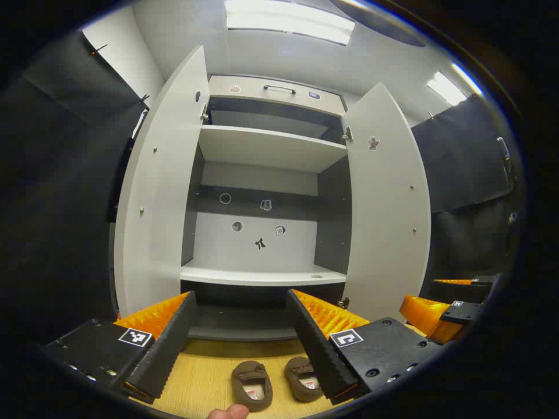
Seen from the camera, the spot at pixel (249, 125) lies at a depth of 0.729 m.
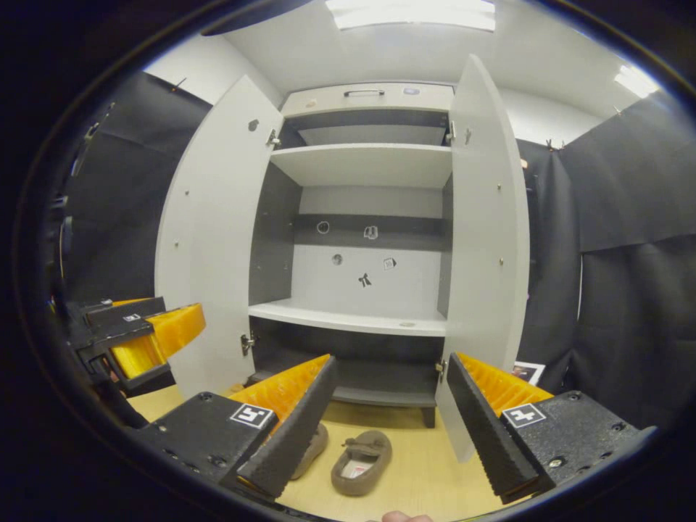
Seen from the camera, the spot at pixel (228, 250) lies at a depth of 0.453 m.
